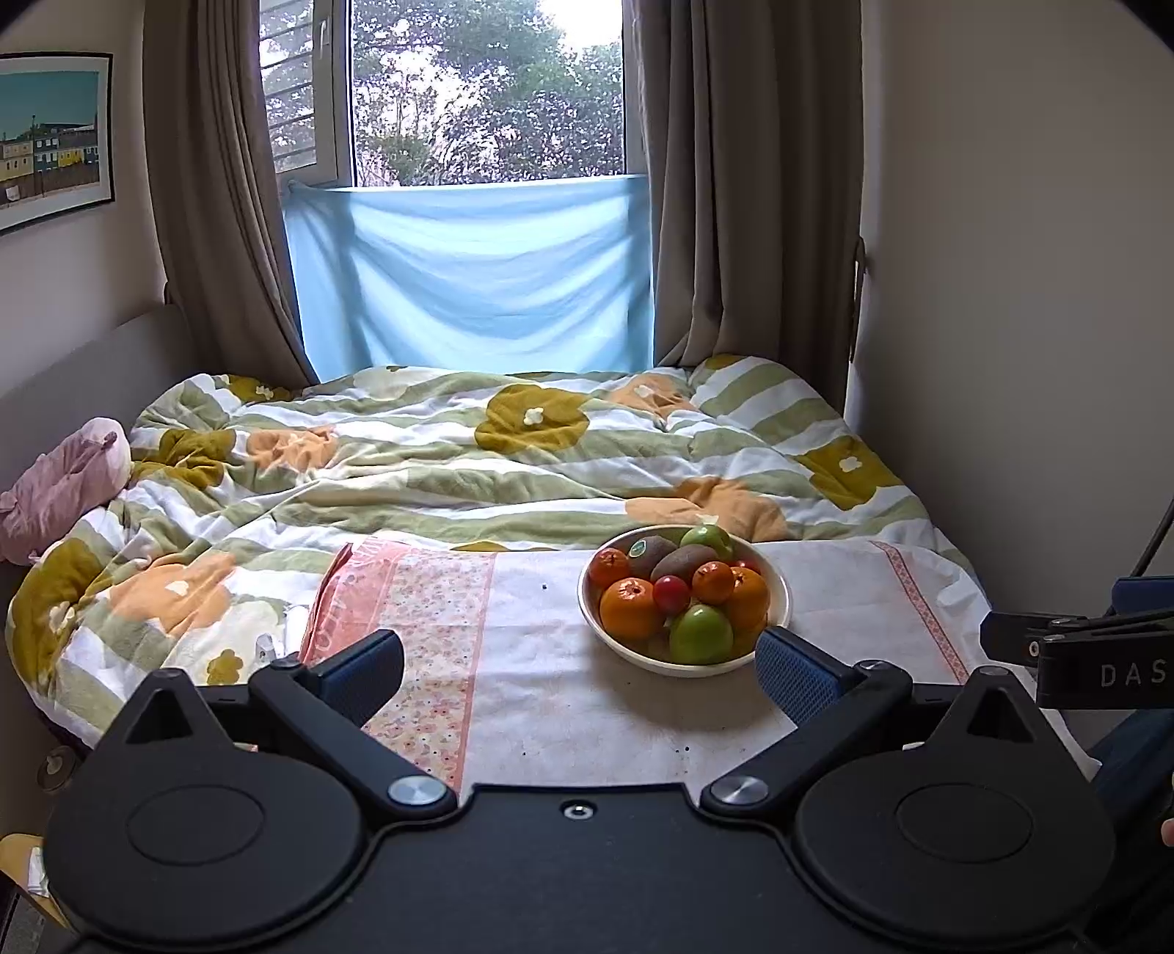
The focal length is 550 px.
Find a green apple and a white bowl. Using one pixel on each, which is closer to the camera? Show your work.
Green apple: at (698, 637), depth ≈ 42.1 cm
White bowl: at (743, 551), depth ≈ 53.7 cm
Comparison: 42.1 < 53.7
Closer: green apple
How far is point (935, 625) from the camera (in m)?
0.469
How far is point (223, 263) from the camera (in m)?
1.273
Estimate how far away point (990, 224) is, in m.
0.770
